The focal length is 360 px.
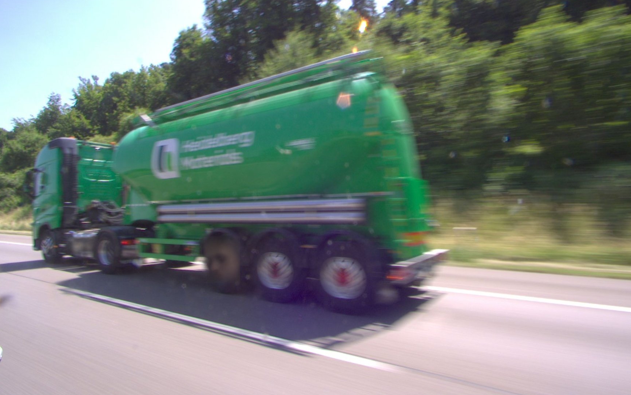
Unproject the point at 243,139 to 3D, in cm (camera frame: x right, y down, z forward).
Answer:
(-130, -101, 650)

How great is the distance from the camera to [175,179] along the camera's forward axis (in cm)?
765

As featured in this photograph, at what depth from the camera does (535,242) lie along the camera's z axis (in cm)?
1155

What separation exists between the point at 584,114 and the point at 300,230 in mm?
14619

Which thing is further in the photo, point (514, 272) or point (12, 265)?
point (12, 265)

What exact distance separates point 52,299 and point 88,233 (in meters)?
3.89

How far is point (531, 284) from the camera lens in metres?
7.47

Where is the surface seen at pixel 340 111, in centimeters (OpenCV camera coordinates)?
(37, -125, 544)

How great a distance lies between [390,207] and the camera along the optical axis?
508 cm

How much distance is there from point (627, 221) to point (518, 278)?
19.1 ft

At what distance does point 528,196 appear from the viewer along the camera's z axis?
13765 millimetres

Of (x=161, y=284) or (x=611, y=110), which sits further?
(x=611, y=110)

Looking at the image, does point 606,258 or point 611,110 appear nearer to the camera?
point 606,258

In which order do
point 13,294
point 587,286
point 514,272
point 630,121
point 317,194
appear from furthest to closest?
point 630,121
point 514,272
point 587,286
point 13,294
point 317,194

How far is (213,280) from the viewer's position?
805 centimetres

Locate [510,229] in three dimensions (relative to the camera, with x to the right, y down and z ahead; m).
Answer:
(7.15, 1.11, 13.04)

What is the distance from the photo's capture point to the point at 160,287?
7228 millimetres

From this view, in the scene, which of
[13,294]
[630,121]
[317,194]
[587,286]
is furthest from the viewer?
[630,121]

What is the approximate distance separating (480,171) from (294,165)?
12607 mm

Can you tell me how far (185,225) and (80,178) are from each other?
4371mm

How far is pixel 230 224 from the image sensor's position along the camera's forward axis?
7.44m

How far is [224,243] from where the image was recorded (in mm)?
6688

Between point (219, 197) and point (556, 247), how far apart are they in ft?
33.4
